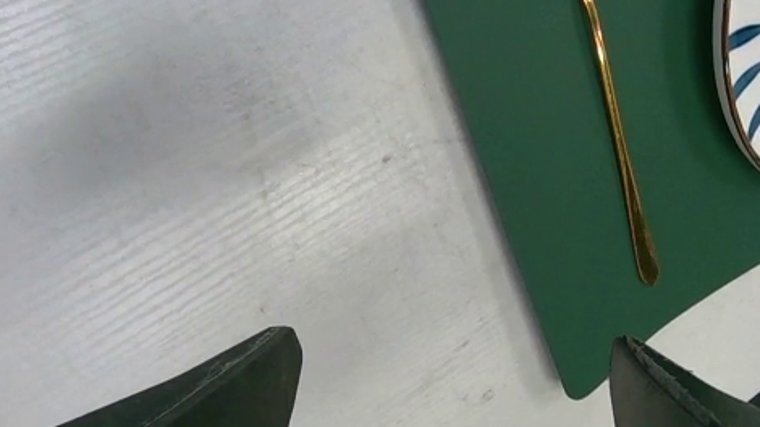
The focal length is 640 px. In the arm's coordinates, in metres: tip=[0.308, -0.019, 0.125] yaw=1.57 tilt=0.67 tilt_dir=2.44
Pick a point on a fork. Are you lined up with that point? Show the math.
Fork: at (599, 59)
Going straight down, the gripper lands at: (330, 219)
Offset right in the image ≈ 0.119 m
Offset up in the image ≈ 0.056 m
Image right, in the arm's axes = (cos(yaw), sin(yaw)) = (cos(1.57), sin(1.57)) = (0.001, 1.000)
Image up, in the arm's axes = (-sin(yaw), cos(yaw)) = (-1.000, 0.001)
Move = offset right × image right + offset up × image up = 0.119 × (0.001, 1.000) + 0.056 × (-1.000, 0.001) = (-0.056, 0.119) m
Target = tip + move = (0.308, -0.019) + (-0.056, 0.119) = (0.252, 0.100) m
Distance to move = √((-0.056)² + 0.119²) = 0.132 m
Lined up (within 0.02 m)? 0.132 ≥ 0.02, so no
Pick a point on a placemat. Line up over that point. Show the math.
Placemat: at (495, 75)
Going straight down, the gripper lands at: (330, 219)
Offset right in the image ≈ 0.069 m
Offset up in the image ≈ 0.051 m
Image right, in the arm's axes = (cos(yaw), sin(yaw)) = (cos(1.57), sin(1.57)) = (0.001, 1.000)
Image up, in the arm's axes = (-sin(yaw), cos(yaw)) = (-1.000, 0.001)
Move = offset right × image right + offset up × image up = 0.069 × (0.001, 1.000) + 0.051 × (-1.000, 0.001) = (-0.051, 0.069) m
Target = tip + move = (0.308, -0.019) + (-0.051, 0.069) = (0.257, 0.050) m
Distance to move = √((-0.051)² + 0.069²) = 0.086 m
Already lined up (within 0.02 m)? 0.086 ≥ 0.02, so no
